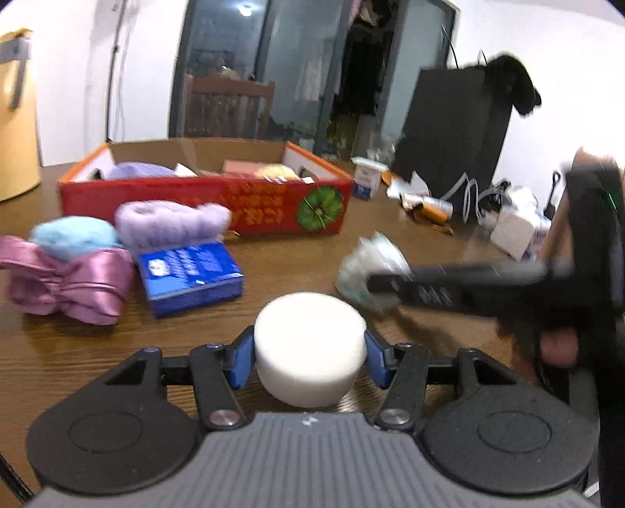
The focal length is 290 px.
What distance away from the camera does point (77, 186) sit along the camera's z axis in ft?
0.66

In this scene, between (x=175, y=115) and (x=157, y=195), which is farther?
(x=175, y=115)

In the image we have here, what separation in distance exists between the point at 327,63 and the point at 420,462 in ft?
7.95

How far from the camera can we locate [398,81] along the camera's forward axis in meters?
2.13

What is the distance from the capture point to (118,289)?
167 mm

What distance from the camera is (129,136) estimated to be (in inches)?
58.23

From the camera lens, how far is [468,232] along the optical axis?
489 mm

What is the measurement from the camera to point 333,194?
0.33m

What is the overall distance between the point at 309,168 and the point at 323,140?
195.6 cm

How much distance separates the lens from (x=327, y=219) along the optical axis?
1.146ft

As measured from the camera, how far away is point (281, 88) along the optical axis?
6.239ft

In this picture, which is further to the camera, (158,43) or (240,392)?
(158,43)

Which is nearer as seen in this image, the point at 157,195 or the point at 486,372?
the point at 486,372

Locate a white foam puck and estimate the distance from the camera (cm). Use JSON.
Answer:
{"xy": [311, 348], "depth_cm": 12.6}

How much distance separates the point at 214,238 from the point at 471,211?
0.54 meters

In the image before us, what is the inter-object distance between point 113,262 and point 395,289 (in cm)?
19.8

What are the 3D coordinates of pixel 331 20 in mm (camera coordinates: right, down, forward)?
(153, -1840, 1679)

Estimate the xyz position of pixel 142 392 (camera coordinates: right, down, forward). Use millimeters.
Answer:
(-44, 35, 62)
